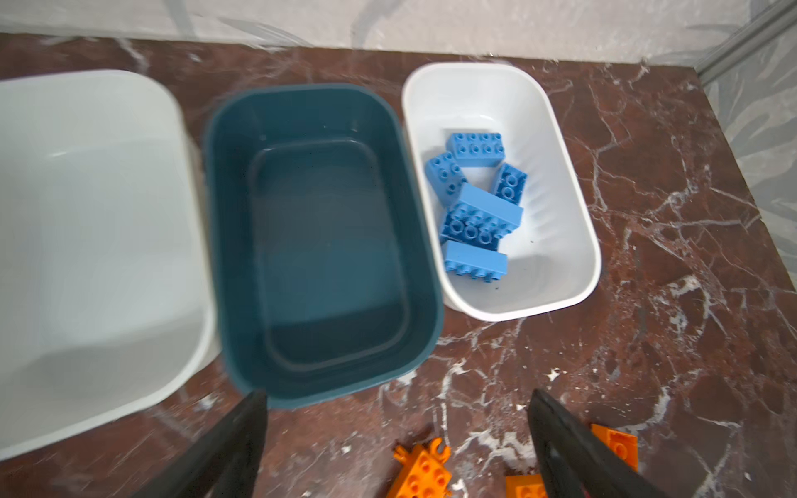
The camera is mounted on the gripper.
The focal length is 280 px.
The side of the image the dark teal tub located at (330, 305) must move toward to reach the studs-up blue brick located at (477, 149) is the right.
In image terms, the vertical direction the dark teal tub located at (330, 305) must move to reach the white tub located at (460, 96) is up.
If the robot picked up the dark teal tub located at (330, 305), it would carry it to the white tub located at (460, 96) by moving it to the right in the frame.
